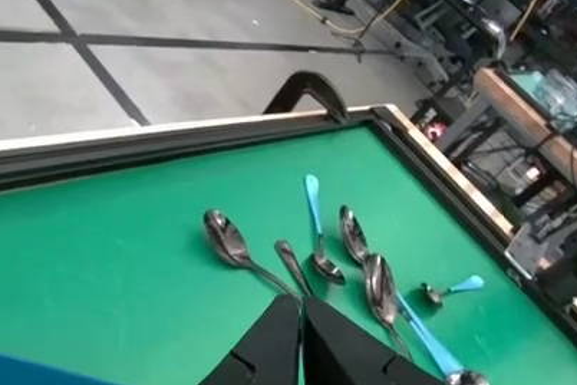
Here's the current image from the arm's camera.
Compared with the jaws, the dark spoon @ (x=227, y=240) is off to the left.
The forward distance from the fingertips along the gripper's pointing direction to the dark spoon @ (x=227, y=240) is 25.1 centimeters.
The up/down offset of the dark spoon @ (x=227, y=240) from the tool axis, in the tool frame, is 7.5 centimeters down.
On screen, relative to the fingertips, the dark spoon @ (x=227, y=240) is higher.
